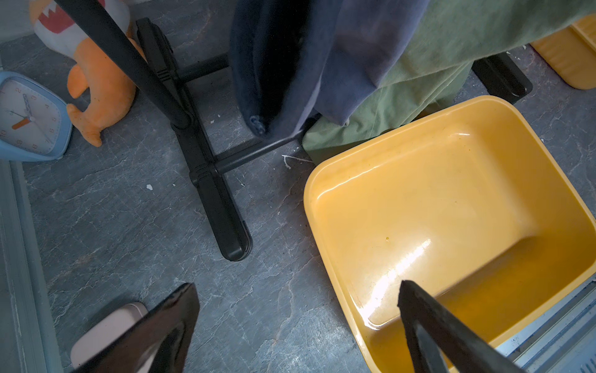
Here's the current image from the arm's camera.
**Measure the sideways offset of the yellow tray @ (450, 205) from the jaws. Report lengths in centimetres. Count left as positive.**
-24.2

**How far should I advance the hand so its fingertips are level with the yellow tray @ (450, 205), in centimetres?**
21.4

**What translation, sideways and vertical only, points the jaws at the orange plush toy @ (96, 74), in centimetres? Positive means left and up.**
(27.8, 7.8)

**Please estimate how far the orange plush toy @ (96, 74) lies ahead of the gripper tips along its pointing axis. Report lengths in centimetres.**
25.5

